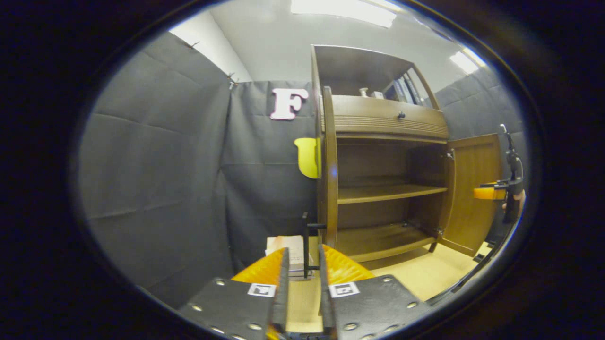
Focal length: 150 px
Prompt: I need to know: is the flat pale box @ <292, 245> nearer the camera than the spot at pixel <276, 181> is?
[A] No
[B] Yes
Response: [B] Yes

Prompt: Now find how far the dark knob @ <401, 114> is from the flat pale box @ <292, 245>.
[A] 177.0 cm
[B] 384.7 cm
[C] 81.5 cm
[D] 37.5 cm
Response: [C] 81.5 cm

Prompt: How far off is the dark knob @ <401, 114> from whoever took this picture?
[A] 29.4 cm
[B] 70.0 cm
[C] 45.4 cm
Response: [C] 45.4 cm

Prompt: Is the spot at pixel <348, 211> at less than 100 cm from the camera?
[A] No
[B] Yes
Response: [B] Yes

